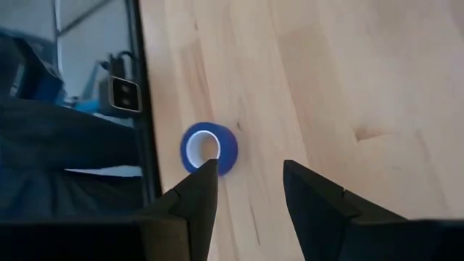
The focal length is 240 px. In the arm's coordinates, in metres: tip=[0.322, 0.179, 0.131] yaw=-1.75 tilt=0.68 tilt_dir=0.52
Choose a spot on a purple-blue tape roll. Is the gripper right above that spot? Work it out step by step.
Purple-blue tape roll: at (204, 130)
Where the gripper would land: (307, 166)
Offset right in the image ≈ -0.103 m
Offset up in the image ≈ 0.039 m
Image right, in the arm's axes = (cos(yaw), sin(yaw)) = (cos(-1.75), sin(-1.75)) = (-0.178, -0.984)
Image up, in the arm's axes = (-sin(yaw), cos(yaw)) = (0.984, -0.178)
Move = offset right × image right + offset up × image up = -0.103 × (-0.178, -0.984) + 0.039 × (0.984, -0.178) = (0.057, 0.094) m
Target = tip + move = (0.322, 0.179) + (0.057, 0.094) = (0.379, 0.273) m
Length of the move = √(0.057² + 0.094²) = 0.110 m
Lined up (within 0.02 m)? 0.110 ≥ 0.02, so no
